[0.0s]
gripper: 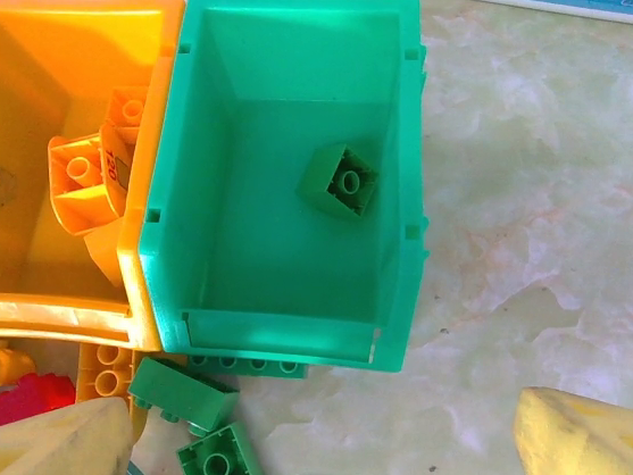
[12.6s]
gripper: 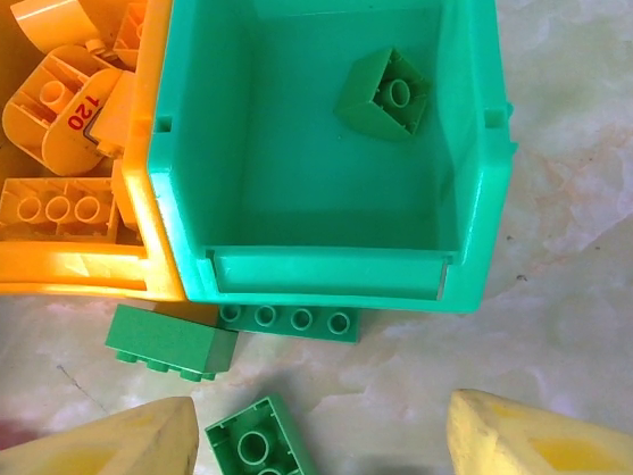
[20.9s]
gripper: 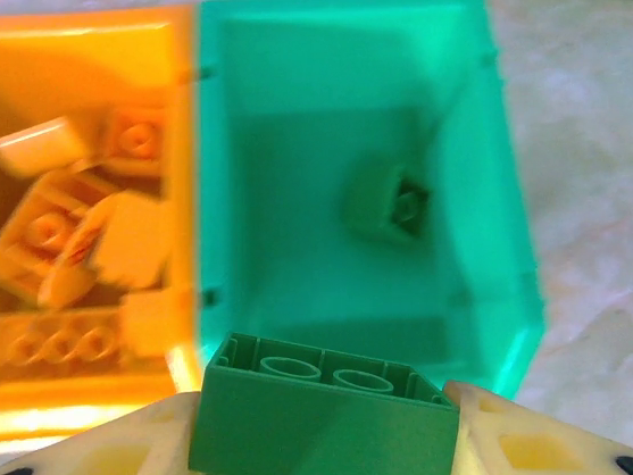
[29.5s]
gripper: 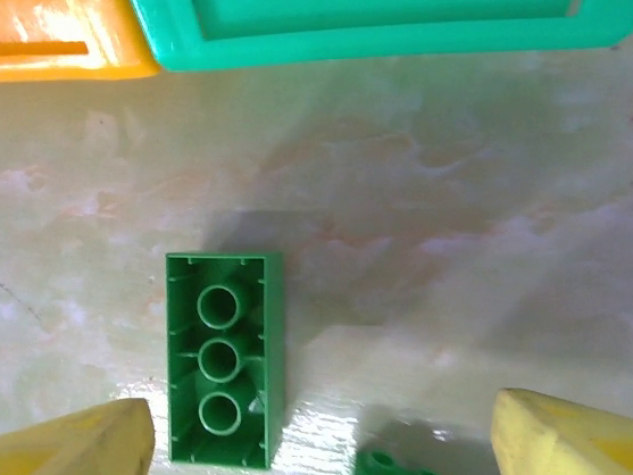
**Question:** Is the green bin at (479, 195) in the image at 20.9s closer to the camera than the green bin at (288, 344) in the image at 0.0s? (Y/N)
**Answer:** Y.

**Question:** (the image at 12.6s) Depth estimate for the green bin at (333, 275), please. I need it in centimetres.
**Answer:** Approximately 17.4 centimeters.

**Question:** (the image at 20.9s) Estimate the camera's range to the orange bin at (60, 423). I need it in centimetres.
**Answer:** Approximately 17.9 centimeters.

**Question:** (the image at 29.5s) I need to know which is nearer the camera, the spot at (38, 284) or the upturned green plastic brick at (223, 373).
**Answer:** The upturned green plastic brick at (223, 373).

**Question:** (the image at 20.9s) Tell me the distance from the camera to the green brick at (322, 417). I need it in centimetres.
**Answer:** Approximately 6.9 centimeters.

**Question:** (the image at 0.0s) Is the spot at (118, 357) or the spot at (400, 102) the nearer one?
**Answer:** The spot at (400, 102).

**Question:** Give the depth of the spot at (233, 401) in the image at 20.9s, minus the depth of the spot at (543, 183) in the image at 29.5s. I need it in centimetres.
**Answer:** -6.7 centimeters.

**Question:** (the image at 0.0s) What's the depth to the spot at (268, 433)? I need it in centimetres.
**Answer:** Approximately 24.0 centimeters.

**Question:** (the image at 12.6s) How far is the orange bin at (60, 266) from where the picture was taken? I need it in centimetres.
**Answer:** Approximately 19.1 centimeters.

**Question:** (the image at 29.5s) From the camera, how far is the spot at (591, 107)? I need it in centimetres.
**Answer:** Approximately 13.4 centimeters.

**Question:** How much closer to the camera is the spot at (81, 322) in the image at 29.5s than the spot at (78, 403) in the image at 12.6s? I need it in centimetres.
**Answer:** 5.8 centimeters.

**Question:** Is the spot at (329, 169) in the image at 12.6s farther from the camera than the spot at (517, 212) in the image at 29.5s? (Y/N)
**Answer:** Y.

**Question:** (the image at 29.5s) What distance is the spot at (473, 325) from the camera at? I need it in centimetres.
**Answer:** Approximately 14.1 centimeters.

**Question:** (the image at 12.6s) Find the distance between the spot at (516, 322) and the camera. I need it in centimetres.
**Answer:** Approximately 19.8 centimeters.

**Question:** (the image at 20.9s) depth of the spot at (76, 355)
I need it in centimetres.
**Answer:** Approximately 20.3 centimeters.

